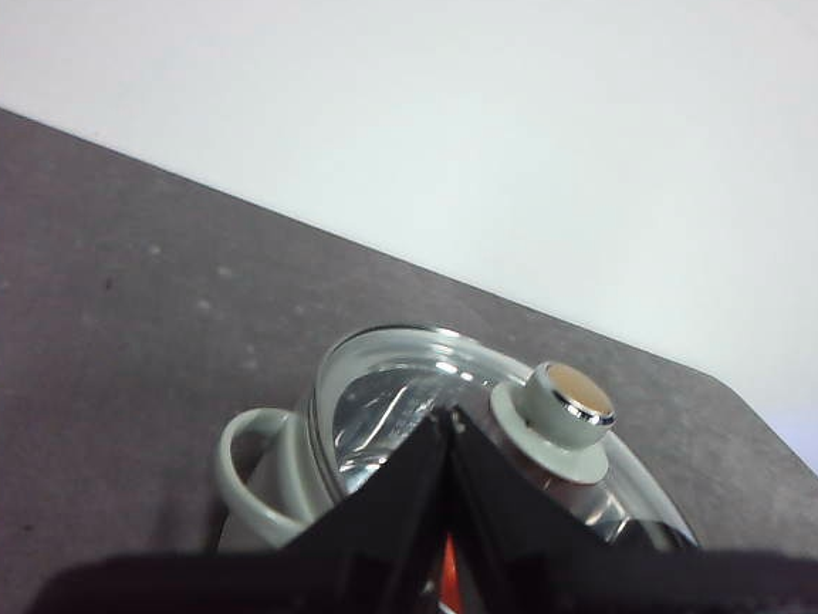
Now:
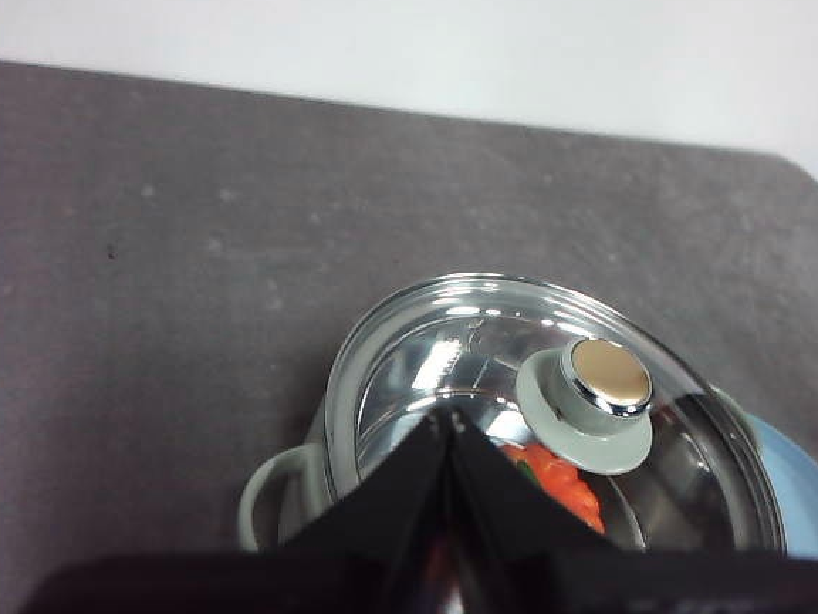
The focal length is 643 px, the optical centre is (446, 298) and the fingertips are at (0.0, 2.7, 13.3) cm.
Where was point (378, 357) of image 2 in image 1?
[355, 381]
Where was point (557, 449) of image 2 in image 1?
[531, 453]
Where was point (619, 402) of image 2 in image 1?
[587, 410]
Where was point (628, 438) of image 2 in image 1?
[587, 457]
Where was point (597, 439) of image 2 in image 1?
[561, 451]
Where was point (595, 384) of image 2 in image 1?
[567, 392]
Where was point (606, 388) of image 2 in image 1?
[575, 397]
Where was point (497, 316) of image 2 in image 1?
[468, 380]
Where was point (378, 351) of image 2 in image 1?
[356, 375]
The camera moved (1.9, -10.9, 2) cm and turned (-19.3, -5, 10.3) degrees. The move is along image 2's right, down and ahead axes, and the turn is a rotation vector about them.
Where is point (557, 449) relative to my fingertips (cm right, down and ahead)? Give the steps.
Same point in image 1: (531, 453)
Lens distortion: small
Without the rotation = (531, 453) rotated by (19.3, 5, -10.3) degrees = (594, 212)
Shift in y = 212 − 449 = -237 px
Pixels from centre = 212 − 298 = -86 px
Depth = (focal length × move down − pixels from centre × move ahead) / shift = (643 × (-10.9) − (-86) × 2) / (-237) = (-7008.7 − (-172)) / (-237) = -6836.7 / (-237) = 28.8 cm
Right of the camera = (x − centre x) × depth / focal length = (557 − 446) × 28.8 / 643 = 5.0 cm
Down from the camera = (y − centre y) × depth / focal length = (449 − 298) × 28.8 / 643 = 6.8 cm
Offset = (right, down, depth) − fingertips = (5.0, 6.8, 28.8) − (0.0, 2.7, 13.3) = (5.0, 4.1, 15.5) cm
Would the fingertips close on that exact spot? no
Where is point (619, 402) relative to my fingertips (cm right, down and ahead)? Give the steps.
Same point in image 1: (587, 410)
Lens distortion: small
Without the rotation = (587, 410) rotated by (19.3, 5, -10.3) degrees = (647, 159)
Shift in y = 159 − 402 = -243 px
Pixels from centre = 159 − 298 = -139 px
Depth = (focal length × move down − pixels from centre × move ahead) / shift = (643 × (-10.9) − (-139) × 2) / (-243) = (-7008.7 − (-278)) / (-243) = -6730.7 / (-243) = 27.7 cm
Right of the camera = (x − centre x) × depth / focal length = (619 − 446) × 27.7 / 643 = 7.5 cm
Down from the camera = (y − centre y) × depth / focal length = (402 − 298) × 27.7 / 643 = 4.5 cm
Offset = (right, down, depth) − fingertips = (7.5, 4.5, 27.7) − (0.0, 2.7, 13.3) = (7.5, 1.8, 14.4) cm
Would the fingertips close on that exact spot? no
